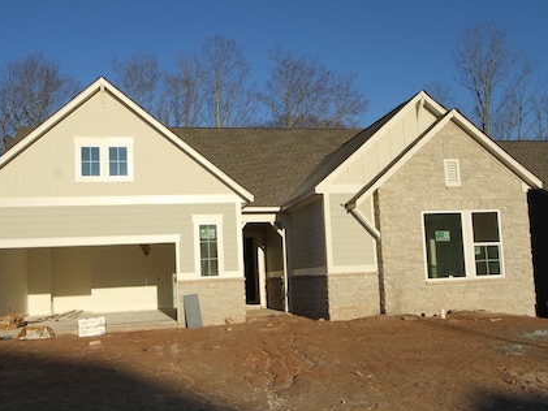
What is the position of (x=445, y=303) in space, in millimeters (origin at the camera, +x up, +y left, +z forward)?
(-2578, -4503, 16924)

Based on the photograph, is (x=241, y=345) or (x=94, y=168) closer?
(x=241, y=345)

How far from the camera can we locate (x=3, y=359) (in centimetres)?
1209

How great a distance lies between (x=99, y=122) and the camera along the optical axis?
1686cm

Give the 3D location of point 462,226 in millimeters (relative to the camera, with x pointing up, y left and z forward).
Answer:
(-582, -5083, 17454)

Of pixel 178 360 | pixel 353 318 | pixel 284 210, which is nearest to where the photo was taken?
pixel 178 360

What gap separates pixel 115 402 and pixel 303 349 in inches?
185

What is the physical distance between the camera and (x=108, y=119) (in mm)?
16928

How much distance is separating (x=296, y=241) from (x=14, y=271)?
8.57 metres

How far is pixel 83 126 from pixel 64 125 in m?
0.48

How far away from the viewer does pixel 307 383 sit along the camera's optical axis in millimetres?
9462

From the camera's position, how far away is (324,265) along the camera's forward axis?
17.0m

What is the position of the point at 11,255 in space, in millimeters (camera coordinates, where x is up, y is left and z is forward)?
(-1489, 7805, 19069)

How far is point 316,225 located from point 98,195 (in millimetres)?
5868

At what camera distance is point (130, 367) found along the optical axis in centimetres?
1090

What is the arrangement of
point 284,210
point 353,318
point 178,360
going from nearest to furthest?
point 178,360 < point 353,318 < point 284,210

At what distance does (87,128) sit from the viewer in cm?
1676

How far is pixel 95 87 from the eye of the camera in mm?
16805

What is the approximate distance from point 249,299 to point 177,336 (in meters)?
7.95

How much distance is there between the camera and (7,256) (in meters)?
18.7

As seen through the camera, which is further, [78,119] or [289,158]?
[289,158]

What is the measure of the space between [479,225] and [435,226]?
4.40 ft

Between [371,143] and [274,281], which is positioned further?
[274,281]
